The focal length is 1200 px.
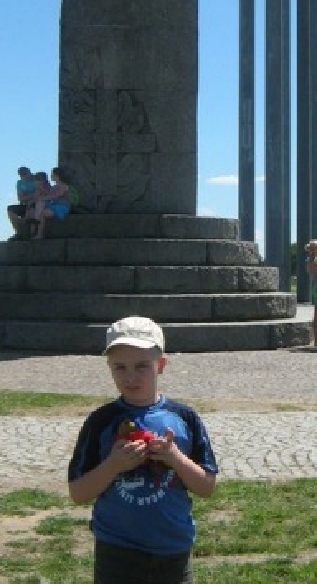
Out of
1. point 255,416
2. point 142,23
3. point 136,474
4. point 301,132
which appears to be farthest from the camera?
point 301,132

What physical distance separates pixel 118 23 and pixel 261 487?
9765mm

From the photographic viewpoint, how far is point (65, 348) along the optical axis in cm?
1313

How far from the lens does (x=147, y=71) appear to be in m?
15.0

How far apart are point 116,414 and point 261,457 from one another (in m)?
4.09

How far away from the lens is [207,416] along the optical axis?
8568 millimetres

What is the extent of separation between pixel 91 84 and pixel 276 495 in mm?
9736

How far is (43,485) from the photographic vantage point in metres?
6.43

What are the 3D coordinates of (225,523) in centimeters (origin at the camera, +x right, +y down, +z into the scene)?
(31, 106, 556)

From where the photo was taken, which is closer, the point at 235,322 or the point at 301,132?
the point at 235,322

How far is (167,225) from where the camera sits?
1444cm

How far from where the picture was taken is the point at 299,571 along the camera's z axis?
470 cm

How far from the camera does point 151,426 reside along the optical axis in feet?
10.1

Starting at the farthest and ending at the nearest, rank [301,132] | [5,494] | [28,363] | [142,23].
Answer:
[301,132] > [142,23] > [28,363] > [5,494]

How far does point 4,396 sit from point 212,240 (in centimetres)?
535

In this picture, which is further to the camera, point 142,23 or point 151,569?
point 142,23

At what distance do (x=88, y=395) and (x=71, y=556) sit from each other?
479 cm

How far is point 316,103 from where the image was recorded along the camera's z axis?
2575cm

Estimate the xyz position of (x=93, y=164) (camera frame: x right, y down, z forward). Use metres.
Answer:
(-0.82, -1.61, 15.08)

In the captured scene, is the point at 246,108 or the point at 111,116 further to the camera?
the point at 246,108

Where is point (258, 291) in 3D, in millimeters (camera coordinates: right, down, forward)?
(1205, -9, 14473)

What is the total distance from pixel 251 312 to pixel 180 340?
1.20 m

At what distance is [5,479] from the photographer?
6628 mm
